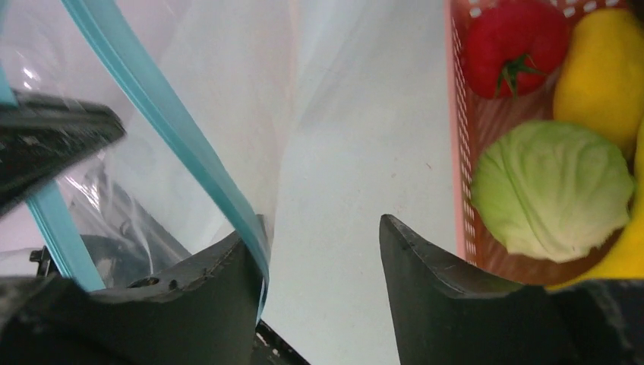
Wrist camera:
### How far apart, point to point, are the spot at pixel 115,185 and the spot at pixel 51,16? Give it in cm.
Approximately 28.2 cm

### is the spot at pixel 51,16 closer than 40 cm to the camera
No

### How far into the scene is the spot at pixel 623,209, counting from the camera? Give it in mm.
Approximately 201 mm

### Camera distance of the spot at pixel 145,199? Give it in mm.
Approximately 545 mm

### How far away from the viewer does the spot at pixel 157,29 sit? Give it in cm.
Approximately 61.7 cm

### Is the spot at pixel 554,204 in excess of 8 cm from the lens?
Yes

